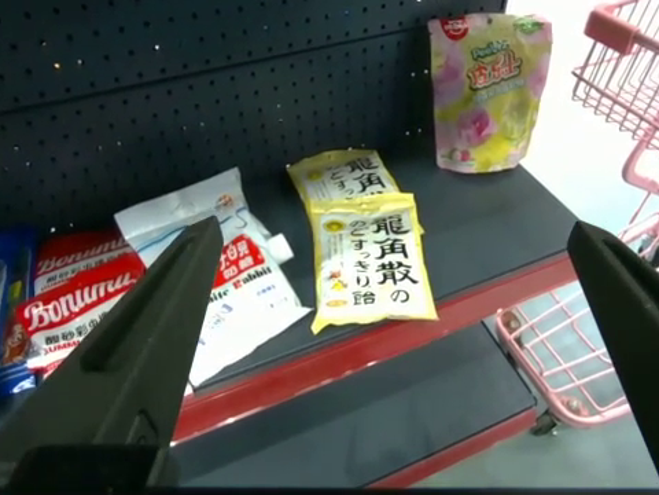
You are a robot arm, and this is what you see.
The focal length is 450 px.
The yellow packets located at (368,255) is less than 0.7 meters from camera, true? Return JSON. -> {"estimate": true}
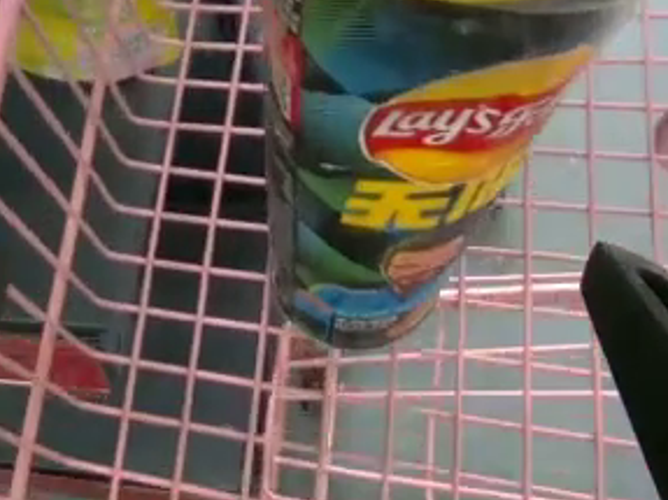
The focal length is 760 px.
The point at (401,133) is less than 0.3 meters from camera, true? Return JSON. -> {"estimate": true}
